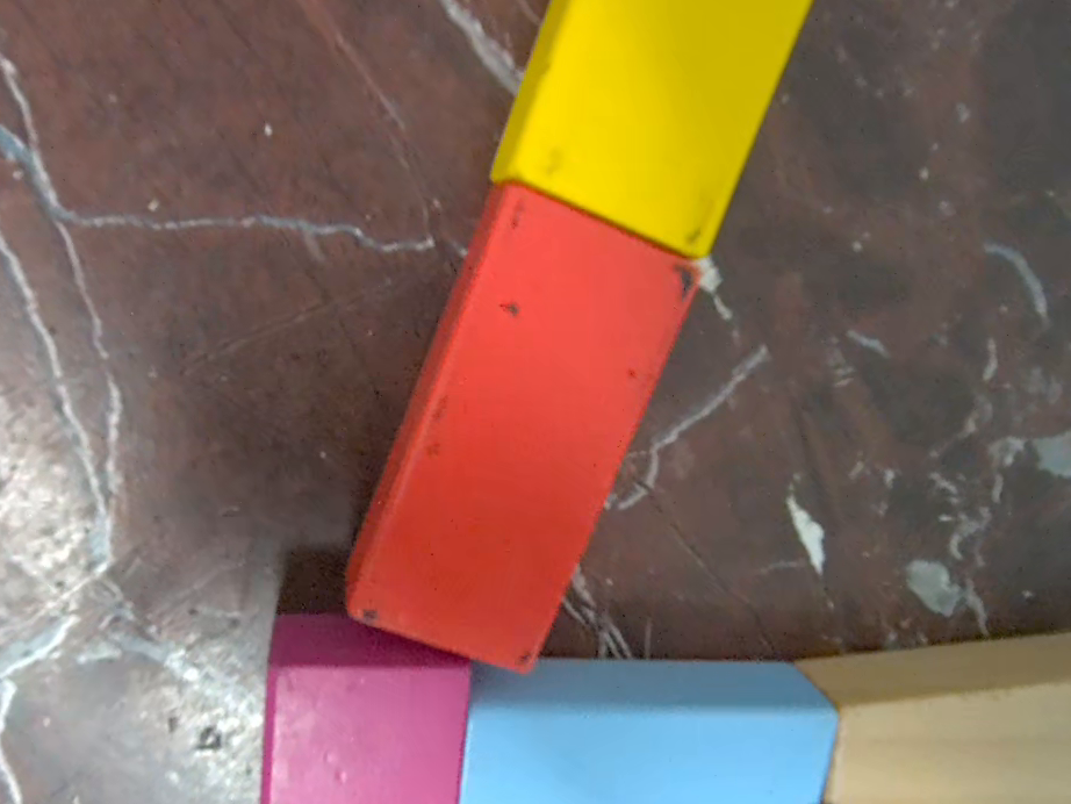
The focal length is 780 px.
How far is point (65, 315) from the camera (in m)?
0.11
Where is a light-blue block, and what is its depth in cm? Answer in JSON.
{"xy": [639, 767], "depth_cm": 12.2}
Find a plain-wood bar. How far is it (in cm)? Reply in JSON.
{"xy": [1051, 743], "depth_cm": 13.2}
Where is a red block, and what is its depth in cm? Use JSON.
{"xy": [522, 429], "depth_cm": 10.8}
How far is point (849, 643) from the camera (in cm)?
14.0
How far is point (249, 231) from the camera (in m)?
0.11
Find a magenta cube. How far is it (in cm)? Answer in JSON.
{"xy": [361, 743], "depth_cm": 11.5}
